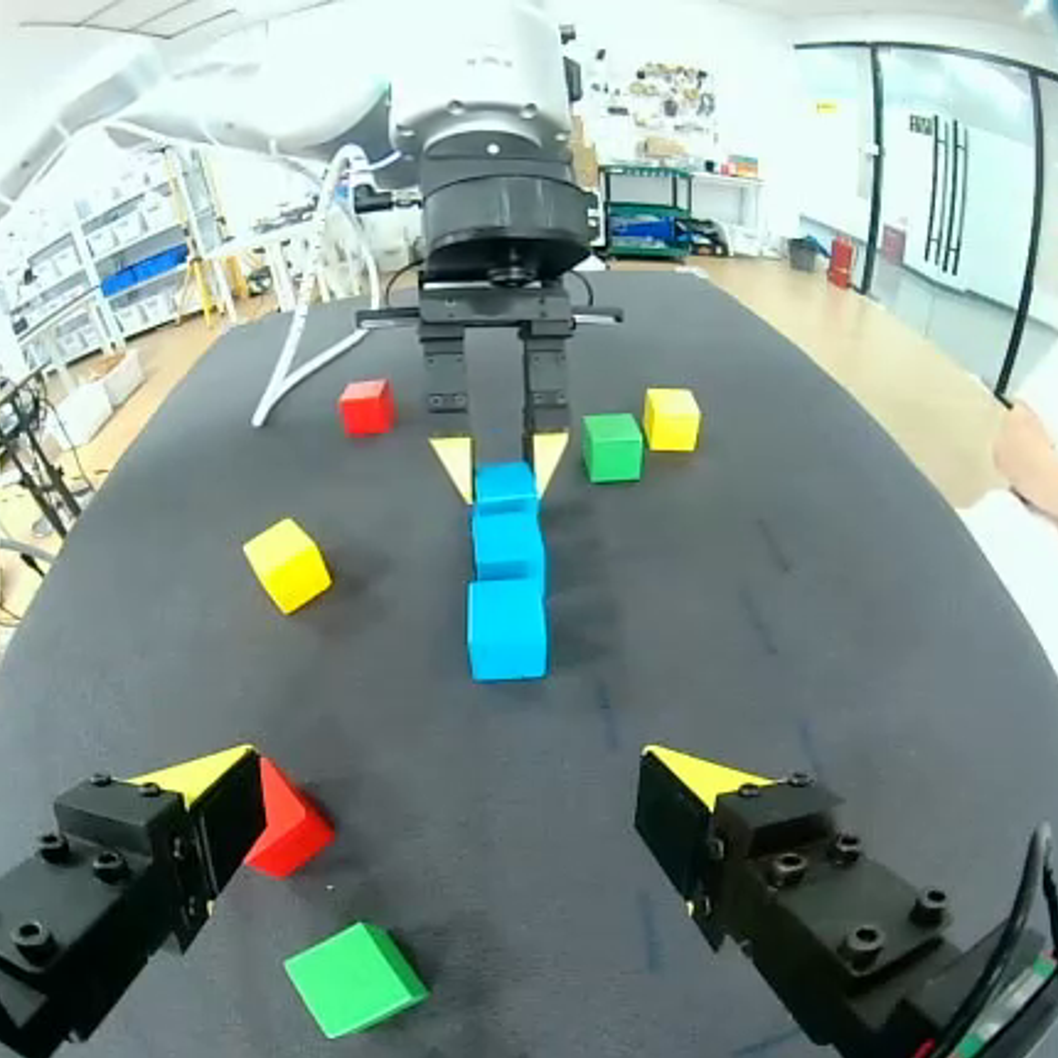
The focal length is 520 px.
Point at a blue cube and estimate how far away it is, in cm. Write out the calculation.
Location: (505, 608)
Opposite edges: (508, 579), (508, 677)
Apparent size = 677 - 579 = 98 px
Real size ~ 4.0 cm
Depth = focal length * real size / apparent size = 520 * 4.0 / 98 = 21.2 cm
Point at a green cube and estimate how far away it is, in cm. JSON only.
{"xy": [613, 444], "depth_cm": 28.0}
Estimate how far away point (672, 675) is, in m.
0.206
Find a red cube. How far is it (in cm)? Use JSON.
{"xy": [367, 399], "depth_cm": 34.6}
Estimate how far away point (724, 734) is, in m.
0.183
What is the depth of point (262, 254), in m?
3.225
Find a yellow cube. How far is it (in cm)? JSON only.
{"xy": [286, 559], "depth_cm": 23.9}
